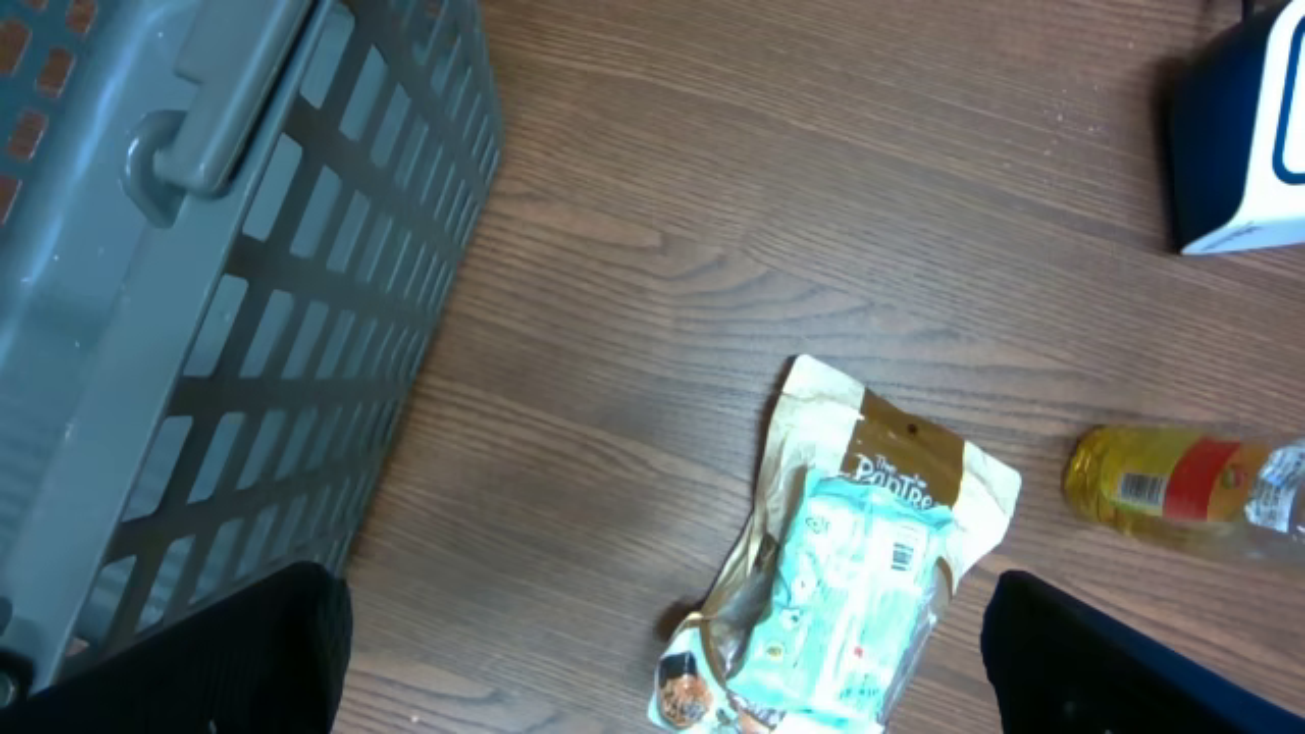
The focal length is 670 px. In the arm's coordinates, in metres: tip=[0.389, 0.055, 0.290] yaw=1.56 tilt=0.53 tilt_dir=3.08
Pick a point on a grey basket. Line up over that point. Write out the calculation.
Grey basket: pixel (251, 153)
Going straight down, the gripper lands at: (637, 462)
Offset right in the picture ≈ -0.084 m
Offset up in the picture ≈ 0.082 m
Picture right, in the arm's axes = (cos(yaw), sin(yaw)) = (cos(1.56), sin(1.56)) = (0.011, 1.000)
Picture up, in the arm's axes = (-sin(yaw), cos(yaw)) = (-1.000, 0.011)
Move = offset right × picture right + offset up × picture up = -0.084 × (0.011, 1.000) + 0.082 × (-1.000, 0.011) = (-0.083, -0.083) m
Goal = tip + move = (0.389, 0.055) + (-0.083, -0.083) = (0.306, -0.028) m
Length of the move = √((-0.083)² + (-0.083)²) = 0.117 m
Lined up already (within 0.02 m)? 0.117 ≥ 0.02, so no
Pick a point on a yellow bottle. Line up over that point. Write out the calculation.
Yellow bottle: pixel (1193, 490)
Going straight down, the gripper lands at: (637, 462)
Offset right in the picture ≈ 0.264 m
Offset up in the picture ≈ -0.005 m
Picture right, in the arm's axes = (cos(yaw), sin(yaw)) = (cos(1.56), sin(1.56)) = (0.011, 1.000)
Picture up, in the arm's axes = (-sin(yaw), cos(yaw)) = (-1.000, 0.011)
Move = offset right × picture right + offset up × picture up = 0.264 × (0.011, 1.000) + (-0.005) × (-1.000, 0.011) = (0.008, 0.264) m
Goal = tip + move = (0.389, 0.055) + (0.008, 0.264) = (0.397, 0.319) m
Length of the move = √(0.008² + 0.264²) = 0.264 m
Lined up already (within 0.02 m)? 0.264 ≥ 0.02, so no
